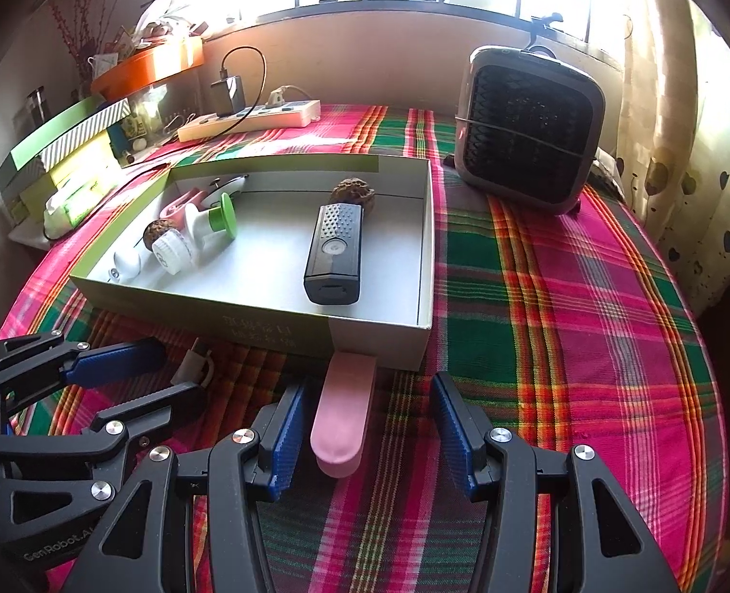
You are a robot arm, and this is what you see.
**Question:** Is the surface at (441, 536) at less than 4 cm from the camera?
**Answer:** Nope

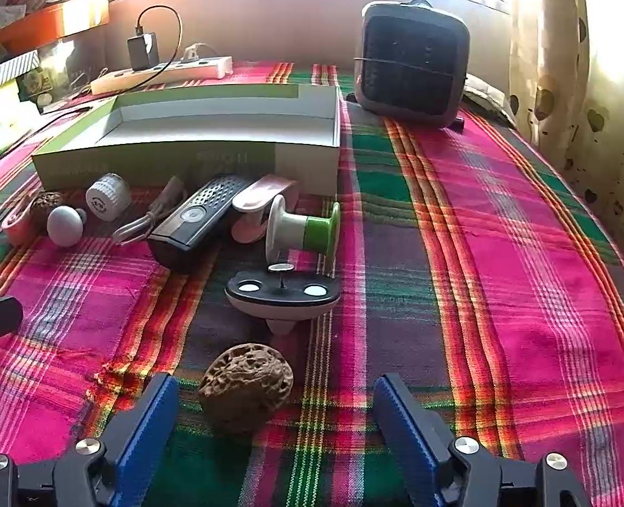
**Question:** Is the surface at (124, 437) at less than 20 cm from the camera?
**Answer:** Yep

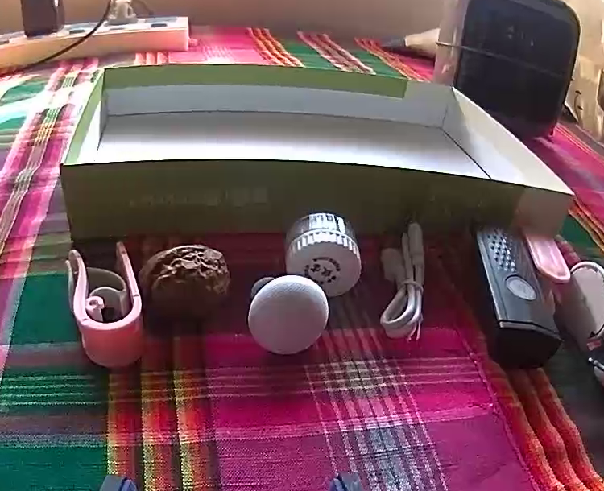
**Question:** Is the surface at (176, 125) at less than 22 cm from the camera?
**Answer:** Nope

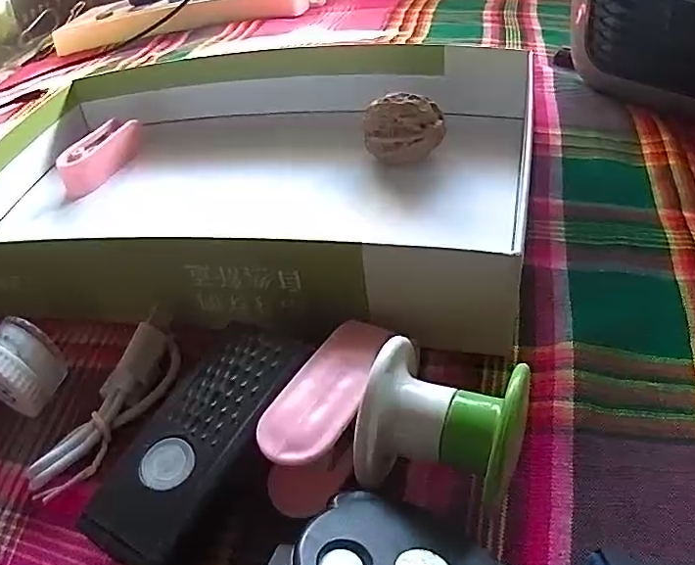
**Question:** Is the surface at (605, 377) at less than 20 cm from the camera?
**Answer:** Yep

